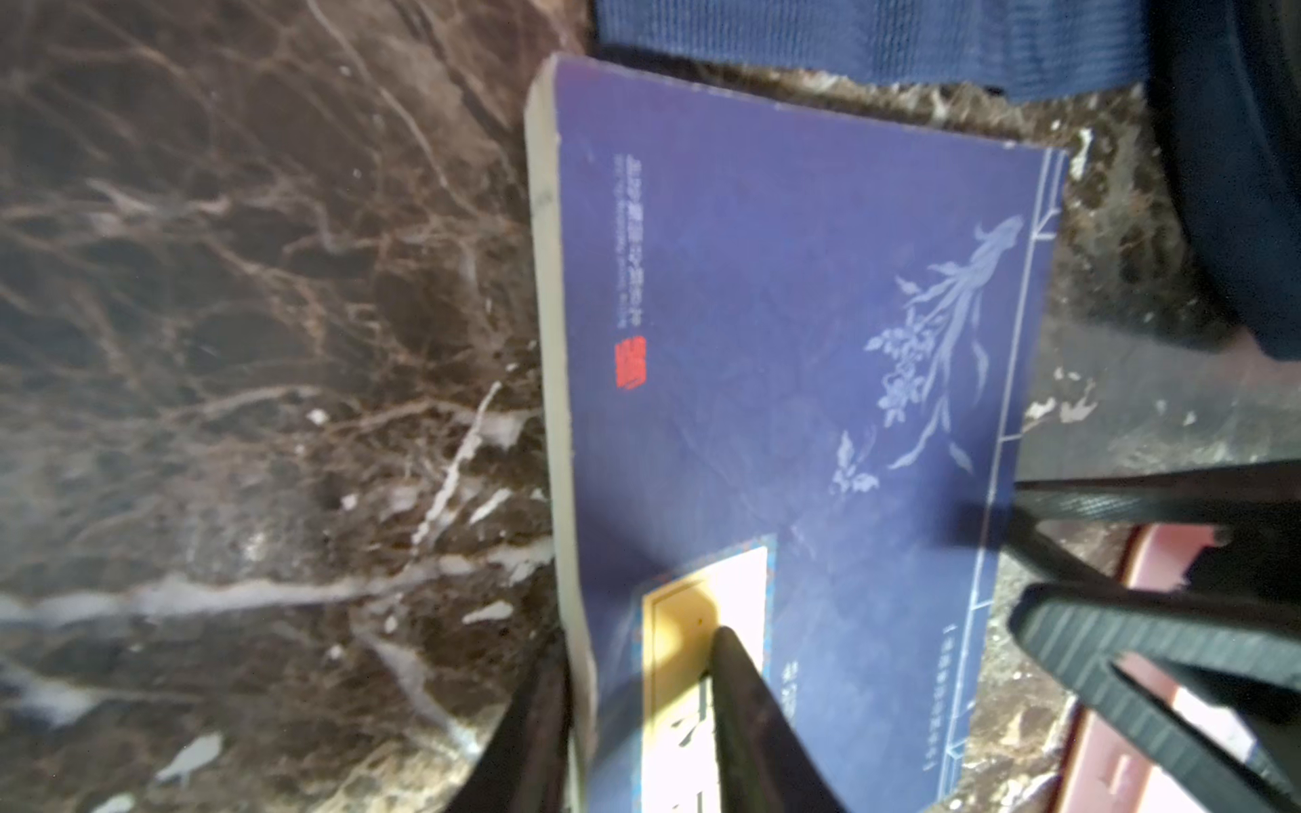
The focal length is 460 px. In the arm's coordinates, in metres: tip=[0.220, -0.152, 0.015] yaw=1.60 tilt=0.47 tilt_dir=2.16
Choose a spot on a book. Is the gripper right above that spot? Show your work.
Book: at (774, 317)
Spot straight below the gripper: (635, 657)
Offset right in the picture ≈ 0.027 m
Offset up in the picture ≈ 0.064 m
Picture right, in the arm's axes = (cos(yaw), sin(yaw)) = (cos(1.60), sin(1.60)) = (-0.029, 1.000)
Picture up, in the arm's axes = (-sin(yaw), cos(yaw)) = (-1.000, -0.029)
Move = offset right · picture right + offset up · picture up = 0.027 · (-0.029, 1.000) + 0.064 · (-1.000, -0.029) = (-0.065, 0.025) m
Target = tip + move = (0.220, -0.152) + (-0.065, 0.025) = (0.155, -0.127) m
Distance to move = √((-0.065)² + 0.025²) = 0.070 m
Lined up (within 0.02 m)? 0.070 ≥ 0.02, so no
